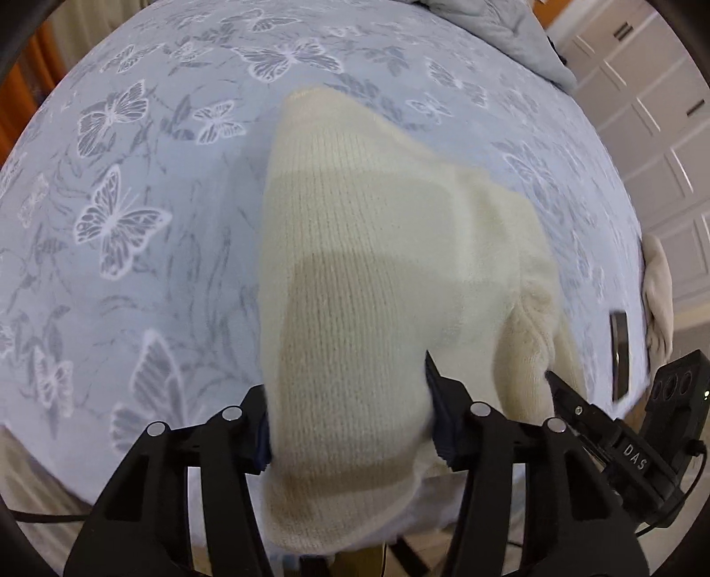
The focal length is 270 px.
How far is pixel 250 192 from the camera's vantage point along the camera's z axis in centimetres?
20.5

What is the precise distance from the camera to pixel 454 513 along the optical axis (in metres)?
0.18

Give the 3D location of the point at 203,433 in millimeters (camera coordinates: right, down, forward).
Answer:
(-45, 43, 65)

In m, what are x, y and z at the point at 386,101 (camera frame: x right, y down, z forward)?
(0.040, -0.234, 0.281)

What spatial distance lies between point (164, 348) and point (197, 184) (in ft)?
0.45

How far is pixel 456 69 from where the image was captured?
0.37 metres

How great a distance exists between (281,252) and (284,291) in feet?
0.05

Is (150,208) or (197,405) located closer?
(197,405)

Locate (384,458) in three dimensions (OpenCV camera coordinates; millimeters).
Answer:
(11, 58, 81)

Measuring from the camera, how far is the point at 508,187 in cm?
29.2

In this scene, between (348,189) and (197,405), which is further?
(197,405)

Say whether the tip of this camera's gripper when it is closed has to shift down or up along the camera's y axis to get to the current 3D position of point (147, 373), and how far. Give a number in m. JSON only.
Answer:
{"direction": "down", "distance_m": 0.026}

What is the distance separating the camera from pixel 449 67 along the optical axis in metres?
0.37

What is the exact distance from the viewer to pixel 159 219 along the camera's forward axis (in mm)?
178

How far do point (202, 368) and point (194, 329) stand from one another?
0.091ft

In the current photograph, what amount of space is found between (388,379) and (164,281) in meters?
0.18

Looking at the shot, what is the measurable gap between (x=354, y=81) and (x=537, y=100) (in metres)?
0.58

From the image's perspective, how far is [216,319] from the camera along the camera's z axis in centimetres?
17.5

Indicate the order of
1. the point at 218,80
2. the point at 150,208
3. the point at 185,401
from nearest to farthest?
the point at 185,401 → the point at 150,208 → the point at 218,80

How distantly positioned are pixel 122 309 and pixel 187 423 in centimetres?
10.0

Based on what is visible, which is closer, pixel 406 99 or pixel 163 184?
pixel 163 184

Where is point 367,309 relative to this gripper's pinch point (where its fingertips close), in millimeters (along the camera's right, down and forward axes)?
(5, -28, -35)

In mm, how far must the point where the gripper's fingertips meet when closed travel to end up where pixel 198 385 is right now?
117

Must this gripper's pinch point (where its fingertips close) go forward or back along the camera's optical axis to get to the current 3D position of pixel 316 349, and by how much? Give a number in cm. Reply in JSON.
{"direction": "back", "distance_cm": 4.3}

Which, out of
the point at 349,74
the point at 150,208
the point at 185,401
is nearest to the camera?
the point at 185,401

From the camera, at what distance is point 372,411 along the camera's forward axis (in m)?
0.08

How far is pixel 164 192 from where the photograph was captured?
0.604 feet
